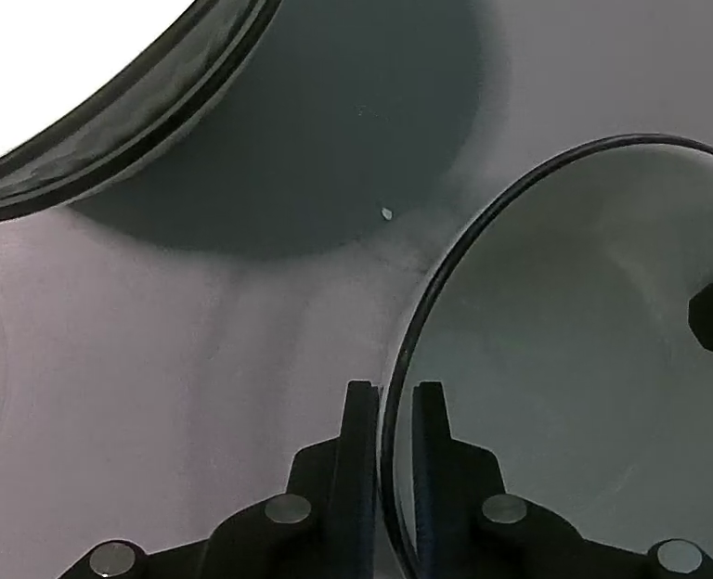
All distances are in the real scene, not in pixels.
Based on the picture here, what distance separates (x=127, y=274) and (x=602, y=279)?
0.12 metres

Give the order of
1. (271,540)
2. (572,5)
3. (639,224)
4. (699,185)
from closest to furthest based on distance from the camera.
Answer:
1. (271,540)
2. (699,185)
3. (639,224)
4. (572,5)

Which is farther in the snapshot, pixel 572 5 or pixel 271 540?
pixel 572 5

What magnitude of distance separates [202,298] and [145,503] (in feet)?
0.19

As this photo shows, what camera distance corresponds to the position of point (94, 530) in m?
0.14

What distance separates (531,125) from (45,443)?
0.523 ft

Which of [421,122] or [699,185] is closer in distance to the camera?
[699,185]

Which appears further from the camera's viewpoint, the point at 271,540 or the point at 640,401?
the point at 640,401

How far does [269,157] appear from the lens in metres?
0.14

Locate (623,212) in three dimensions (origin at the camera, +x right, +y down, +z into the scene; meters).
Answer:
(0.063, -0.018, 0.122)

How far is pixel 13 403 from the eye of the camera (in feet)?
0.43

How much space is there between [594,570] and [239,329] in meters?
0.10

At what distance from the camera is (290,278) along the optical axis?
0.460 feet

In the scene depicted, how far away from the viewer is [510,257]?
0.437 feet

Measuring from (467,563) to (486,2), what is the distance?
14.0 centimetres

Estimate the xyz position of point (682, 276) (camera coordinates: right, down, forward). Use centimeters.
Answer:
(8.3, -0.2, 12.7)

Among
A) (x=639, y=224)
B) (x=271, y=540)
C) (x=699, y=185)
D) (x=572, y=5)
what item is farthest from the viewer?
(x=572, y=5)

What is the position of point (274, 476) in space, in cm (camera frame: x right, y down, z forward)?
(-2.2, 4.9, 14.3)

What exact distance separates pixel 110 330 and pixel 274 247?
0.156 feet

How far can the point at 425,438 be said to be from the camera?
9.5 cm

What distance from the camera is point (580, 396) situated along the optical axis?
142mm

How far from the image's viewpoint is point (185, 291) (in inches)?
5.38

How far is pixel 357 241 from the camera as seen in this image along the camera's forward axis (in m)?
0.14
